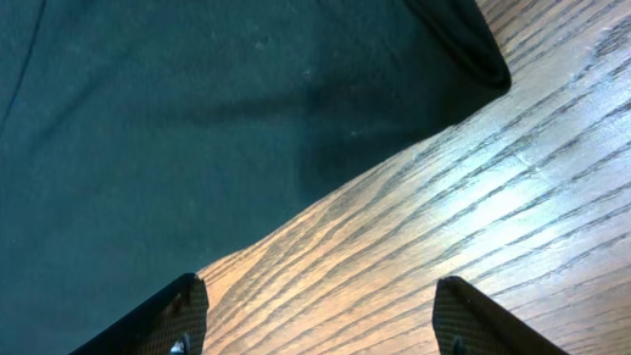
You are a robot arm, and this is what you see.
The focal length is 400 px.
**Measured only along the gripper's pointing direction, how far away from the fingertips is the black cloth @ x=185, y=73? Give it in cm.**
Roughly 6.7 cm

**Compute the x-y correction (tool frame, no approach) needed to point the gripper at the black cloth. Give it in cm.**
4.8 cm left, 3.8 cm up

